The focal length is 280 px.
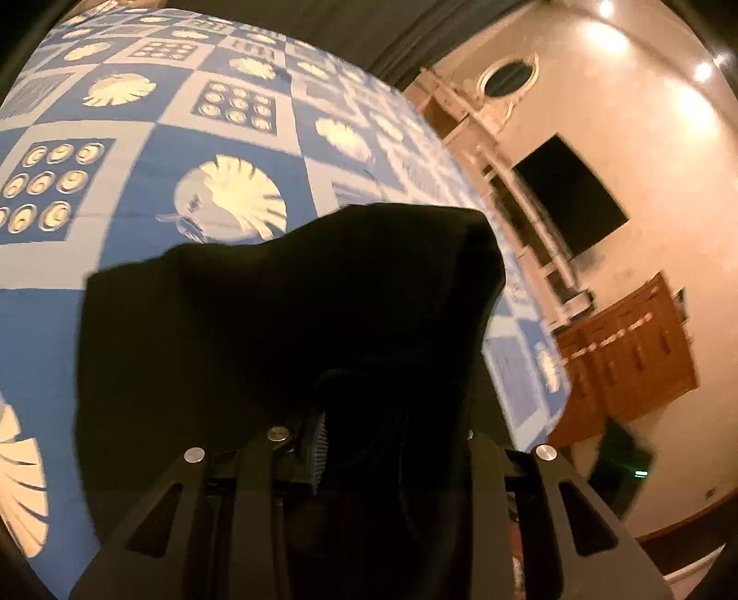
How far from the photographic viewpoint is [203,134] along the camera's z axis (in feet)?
0.83

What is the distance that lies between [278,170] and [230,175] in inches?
2.75

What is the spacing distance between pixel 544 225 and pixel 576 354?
0.82 m

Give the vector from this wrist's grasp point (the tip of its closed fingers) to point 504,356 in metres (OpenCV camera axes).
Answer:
(0.230, 0.046, 0.311)

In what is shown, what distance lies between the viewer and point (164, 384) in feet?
0.42

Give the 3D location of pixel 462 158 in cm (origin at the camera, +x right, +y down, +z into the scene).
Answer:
(73.4, -118.5, 192.7)

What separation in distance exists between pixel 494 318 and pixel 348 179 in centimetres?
34.5

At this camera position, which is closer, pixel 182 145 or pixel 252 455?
pixel 252 455

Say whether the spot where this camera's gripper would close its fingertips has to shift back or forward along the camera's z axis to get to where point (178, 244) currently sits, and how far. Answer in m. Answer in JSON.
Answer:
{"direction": "forward", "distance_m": 0.048}

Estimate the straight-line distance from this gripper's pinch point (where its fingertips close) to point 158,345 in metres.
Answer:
0.13

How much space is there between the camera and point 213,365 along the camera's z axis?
14.1cm

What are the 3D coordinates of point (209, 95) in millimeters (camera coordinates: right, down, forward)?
(-249, -330, 291)

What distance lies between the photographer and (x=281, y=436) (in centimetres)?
7.7

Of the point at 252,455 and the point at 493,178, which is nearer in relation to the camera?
the point at 252,455

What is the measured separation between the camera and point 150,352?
5.07 inches

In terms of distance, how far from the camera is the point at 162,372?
0.13m

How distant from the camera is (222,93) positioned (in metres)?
0.31

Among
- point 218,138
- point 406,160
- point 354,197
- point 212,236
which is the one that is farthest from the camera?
point 406,160

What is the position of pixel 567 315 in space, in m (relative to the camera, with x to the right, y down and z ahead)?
(1.229, 0.045, 1.455)

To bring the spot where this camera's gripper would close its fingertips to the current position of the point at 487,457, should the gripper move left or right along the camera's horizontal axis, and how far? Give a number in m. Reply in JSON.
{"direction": "right", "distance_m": 0.033}

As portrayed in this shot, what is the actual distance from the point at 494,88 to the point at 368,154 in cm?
268.1

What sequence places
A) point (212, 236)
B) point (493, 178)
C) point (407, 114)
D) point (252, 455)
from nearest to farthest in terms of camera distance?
point (252, 455) < point (212, 236) < point (407, 114) < point (493, 178)

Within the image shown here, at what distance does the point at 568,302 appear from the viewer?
4.743 feet

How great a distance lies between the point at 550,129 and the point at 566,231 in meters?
1.01

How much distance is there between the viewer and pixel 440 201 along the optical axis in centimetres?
59.6

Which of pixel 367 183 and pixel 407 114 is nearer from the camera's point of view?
pixel 367 183

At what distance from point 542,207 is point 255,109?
6.046 feet
